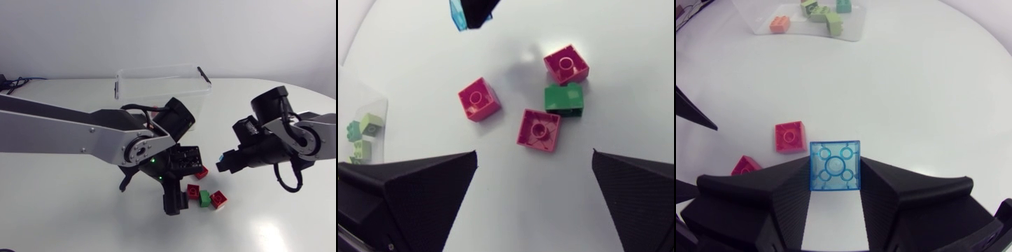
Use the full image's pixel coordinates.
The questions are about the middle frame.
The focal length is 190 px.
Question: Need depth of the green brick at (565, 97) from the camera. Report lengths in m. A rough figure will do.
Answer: Somewhere near 0.14 m.

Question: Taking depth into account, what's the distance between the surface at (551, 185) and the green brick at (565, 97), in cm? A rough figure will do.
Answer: The distance is about 8 cm.

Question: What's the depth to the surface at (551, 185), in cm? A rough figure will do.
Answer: Close to 17 cm.

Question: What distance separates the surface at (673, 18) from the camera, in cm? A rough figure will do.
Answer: Its depth is about 14 cm.

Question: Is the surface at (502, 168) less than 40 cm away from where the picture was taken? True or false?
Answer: true

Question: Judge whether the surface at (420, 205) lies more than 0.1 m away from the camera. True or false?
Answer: false

